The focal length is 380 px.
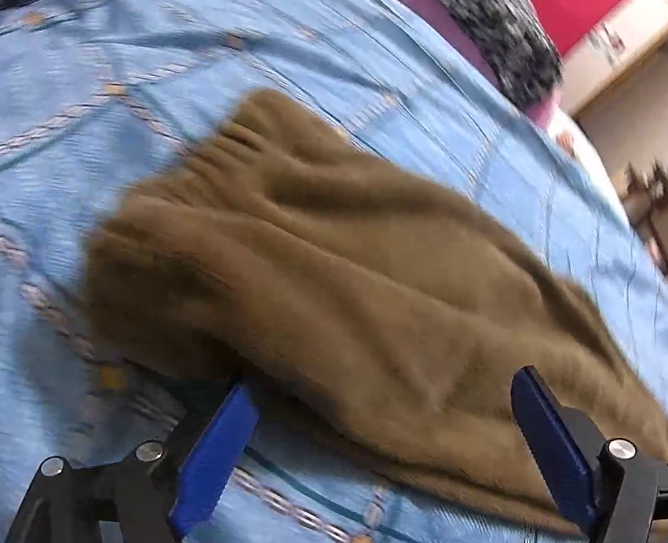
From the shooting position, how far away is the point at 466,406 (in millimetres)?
196

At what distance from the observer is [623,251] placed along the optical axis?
0.595 m

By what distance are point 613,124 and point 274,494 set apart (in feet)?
18.788

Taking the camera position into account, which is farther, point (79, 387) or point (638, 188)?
point (638, 188)

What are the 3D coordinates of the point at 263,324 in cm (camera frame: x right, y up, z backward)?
(-2.5, -1.8, -13.1)

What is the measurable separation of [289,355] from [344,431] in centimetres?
4.6

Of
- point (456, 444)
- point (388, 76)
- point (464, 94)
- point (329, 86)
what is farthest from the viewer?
point (464, 94)

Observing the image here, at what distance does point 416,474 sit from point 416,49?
0.551m

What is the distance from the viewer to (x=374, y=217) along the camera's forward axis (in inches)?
7.92

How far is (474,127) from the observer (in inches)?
19.01

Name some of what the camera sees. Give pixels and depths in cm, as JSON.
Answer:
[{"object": "pants", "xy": [340, 282], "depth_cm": 15.9}]

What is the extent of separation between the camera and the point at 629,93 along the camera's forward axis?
3764 mm

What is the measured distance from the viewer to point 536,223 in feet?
1.483

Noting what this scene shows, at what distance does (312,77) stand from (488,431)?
31.7 centimetres

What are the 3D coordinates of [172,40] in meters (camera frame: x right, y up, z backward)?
(-0.132, 0.177, -0.237)

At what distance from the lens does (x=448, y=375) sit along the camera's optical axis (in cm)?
19.0

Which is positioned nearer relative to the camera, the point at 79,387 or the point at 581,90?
the point at 79,387

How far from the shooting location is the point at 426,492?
6.70 inches
